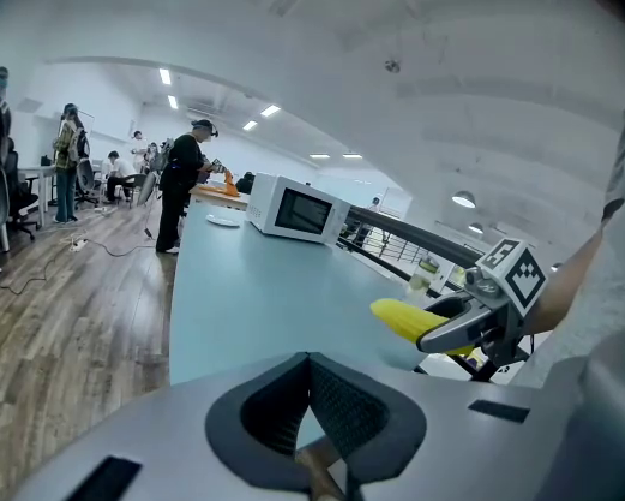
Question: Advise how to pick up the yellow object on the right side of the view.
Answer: Grip it gently around the middle so that it doesn't slip or get crushed.

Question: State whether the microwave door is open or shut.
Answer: Shut

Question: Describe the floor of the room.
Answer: Wood-look planks

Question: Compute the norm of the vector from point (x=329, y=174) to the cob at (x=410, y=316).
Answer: 6.66 m

